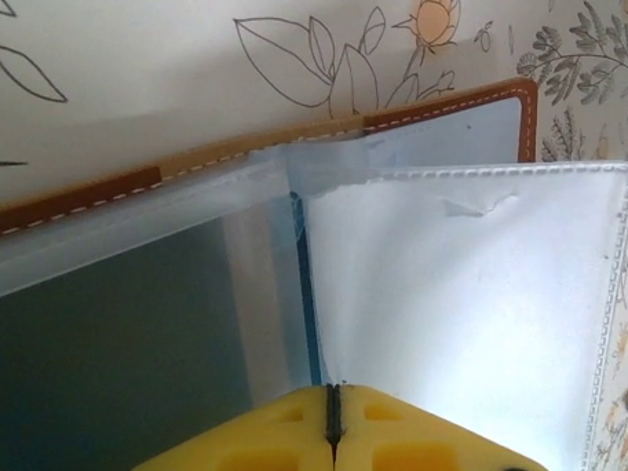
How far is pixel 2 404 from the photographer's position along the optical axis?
3.02 inches

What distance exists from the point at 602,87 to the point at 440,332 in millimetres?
146

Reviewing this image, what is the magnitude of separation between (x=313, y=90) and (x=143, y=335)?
56 millimetres

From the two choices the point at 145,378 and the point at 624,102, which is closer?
the point at 145,378

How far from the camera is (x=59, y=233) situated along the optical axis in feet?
0.254

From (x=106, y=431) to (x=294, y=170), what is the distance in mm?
55

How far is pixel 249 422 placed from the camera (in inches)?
3.07

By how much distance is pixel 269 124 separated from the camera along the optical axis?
0.100 meters

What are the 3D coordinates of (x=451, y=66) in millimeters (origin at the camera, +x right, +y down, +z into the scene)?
(35, -44, 136)

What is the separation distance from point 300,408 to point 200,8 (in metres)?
0.065

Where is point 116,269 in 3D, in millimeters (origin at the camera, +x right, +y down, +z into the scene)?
(-31, 5, 84)

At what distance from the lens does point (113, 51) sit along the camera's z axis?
78 mm

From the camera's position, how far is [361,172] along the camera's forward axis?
0.351 ft

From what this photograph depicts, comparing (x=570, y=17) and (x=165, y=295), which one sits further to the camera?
(x=570, y=17)

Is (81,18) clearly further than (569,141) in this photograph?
No

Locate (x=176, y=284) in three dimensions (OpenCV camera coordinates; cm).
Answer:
(-2.3, 0.8, 9.2)

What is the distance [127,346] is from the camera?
88 millimetres

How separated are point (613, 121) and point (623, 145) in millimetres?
20

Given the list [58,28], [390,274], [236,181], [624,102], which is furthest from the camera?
[624,102]

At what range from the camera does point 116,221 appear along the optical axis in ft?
0.271

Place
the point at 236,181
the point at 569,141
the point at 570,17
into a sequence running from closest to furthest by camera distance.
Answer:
the point at 236,181 → the point at 570,17 → the point at 569,141

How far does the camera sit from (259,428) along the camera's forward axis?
75 millimetres

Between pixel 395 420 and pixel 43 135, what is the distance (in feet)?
0.209
